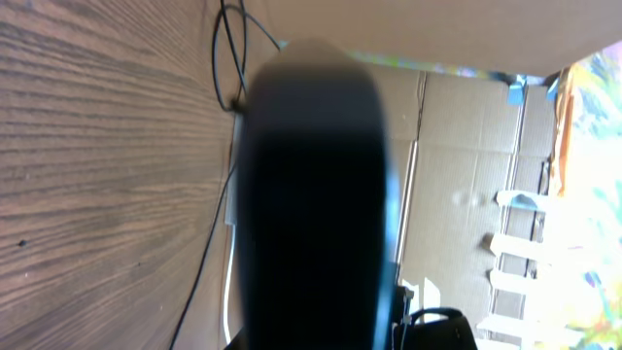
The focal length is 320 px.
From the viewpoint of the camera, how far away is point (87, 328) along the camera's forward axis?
233mm

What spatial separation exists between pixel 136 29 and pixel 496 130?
1.000 m

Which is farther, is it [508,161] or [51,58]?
[508,161]

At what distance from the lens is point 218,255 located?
1.796 feet

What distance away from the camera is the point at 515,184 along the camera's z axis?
96.4 centimetres

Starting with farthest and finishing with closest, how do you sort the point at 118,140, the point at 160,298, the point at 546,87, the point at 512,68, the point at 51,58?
the point at 546,87
the point at 512,68
the point at 160,298
the point at 118,140
the point at 51,58

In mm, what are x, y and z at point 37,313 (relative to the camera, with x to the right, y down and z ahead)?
(-164, 82, 187)

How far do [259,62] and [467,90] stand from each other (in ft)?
2.134

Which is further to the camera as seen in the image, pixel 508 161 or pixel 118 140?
pixel 508 161

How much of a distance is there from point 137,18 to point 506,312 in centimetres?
119.0

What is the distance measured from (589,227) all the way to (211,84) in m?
1.173

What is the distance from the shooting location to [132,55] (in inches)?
9.73

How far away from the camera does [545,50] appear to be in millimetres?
738

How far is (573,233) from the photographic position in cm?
97.0

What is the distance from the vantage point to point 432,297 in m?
0.994

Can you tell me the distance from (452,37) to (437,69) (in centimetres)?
22.2

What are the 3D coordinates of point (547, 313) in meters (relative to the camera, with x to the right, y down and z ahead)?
(0.742, 0.434, 0.984)

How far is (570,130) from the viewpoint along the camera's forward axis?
95.3 centimetres

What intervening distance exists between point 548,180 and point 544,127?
6.35 inches

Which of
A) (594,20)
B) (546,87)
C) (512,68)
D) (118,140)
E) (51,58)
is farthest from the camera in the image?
(546,87)

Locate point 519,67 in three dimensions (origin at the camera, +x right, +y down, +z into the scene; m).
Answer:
(0.570, -0.297, 0.859)

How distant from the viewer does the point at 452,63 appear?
900 millimetres
